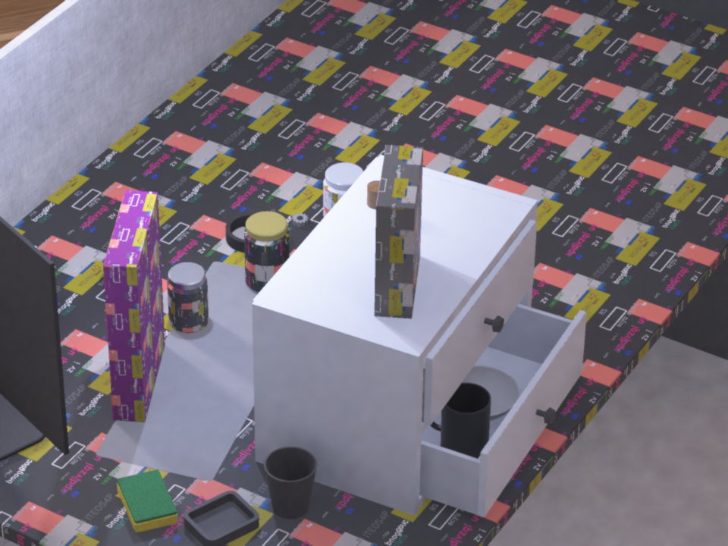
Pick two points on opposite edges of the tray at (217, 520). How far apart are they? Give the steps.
Physical size ≈ 10.6 cm
Opposite edges: (192, 534), (249, 505)
Apparent size = sqrt((249 - 192)^2 + (534 - 505)^2) = 64 px
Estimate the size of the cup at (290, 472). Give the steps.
Physical size ≈ 11.4 cm
Opposite edges: (290, 447), (290, 519)
Apparent size = 519 - 447 = 72 px
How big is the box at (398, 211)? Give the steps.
Physical size ≈ 26.5 cm
Opposite edges: (395, 317), (400, 145)
Apparent size = sqrt((400 - 395)^2 + (317 - 145)^2) = 172 px
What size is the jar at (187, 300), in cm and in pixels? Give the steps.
Physical size ≈ 12.2 cm
Opposite edges: (186, 262), (189, 332)
Apparent size = sqrt((189 - 186)^2 + (332 - 262)^2) = 70 px
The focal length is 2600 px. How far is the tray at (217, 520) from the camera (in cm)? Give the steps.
Depth = focal length * physical size / apparent size = 2600 * 10.6 / 64 = 430.6 cm
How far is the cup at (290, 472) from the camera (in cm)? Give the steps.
Depth = focal length * physical size / apparent size = 2600 * 11.4 / 72 = 411.7 cm
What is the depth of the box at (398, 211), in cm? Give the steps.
Depth = focal length * physical size / apparent size = 2600 * 26.5 / 172 = 400.6 cm
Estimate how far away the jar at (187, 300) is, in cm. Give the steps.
Depth = focal length * physical size / apparent size = 2600 * 12.2 / 70 = 453.1 cm
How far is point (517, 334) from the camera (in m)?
4.408
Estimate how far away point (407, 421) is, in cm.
403.6
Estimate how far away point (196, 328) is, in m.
4.501
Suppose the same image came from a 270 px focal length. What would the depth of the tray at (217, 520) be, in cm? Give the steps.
Depth = focal length * physical size / apparent size = 270 * 10.6 / 64 = 44.7 cm
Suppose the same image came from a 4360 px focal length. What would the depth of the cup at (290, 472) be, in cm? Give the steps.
Depth = focal length * physical size / apparent size = 4360 * 11.4 / 72 = 690.3 cm
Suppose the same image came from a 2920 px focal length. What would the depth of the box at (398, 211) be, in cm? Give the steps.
Depth = focal length * physical size / apparent size = 2920 * 26.5 / 172 = 449.9 cm
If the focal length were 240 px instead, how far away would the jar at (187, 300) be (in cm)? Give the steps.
Depth = focal length * physical size / apparent size = 240 * 12.2 / 70 = 41.8 cm
